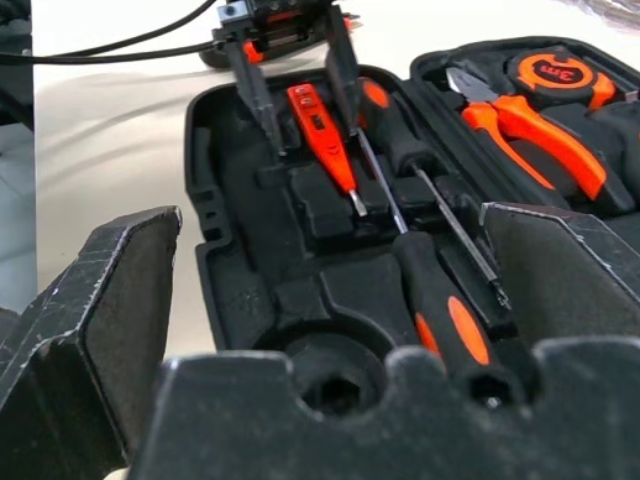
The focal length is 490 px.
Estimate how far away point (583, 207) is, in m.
0.244
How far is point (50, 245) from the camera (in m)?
0.257
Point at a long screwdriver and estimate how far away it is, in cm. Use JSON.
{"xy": [408, 155], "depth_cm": 26.2}
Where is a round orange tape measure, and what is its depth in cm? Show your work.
Location: (554, 77)
Edge pixels: (509, 75), (610, 80)
Size in the image = sqrt((610 - 509)^2 + (80 - 75)^2) = 101 px
Actual size ≈ 6.2 cm
Depth = focal length * actual size / size in the image = 490 * 6.2 / 101 = 30.1 cm
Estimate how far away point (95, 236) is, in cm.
7.3
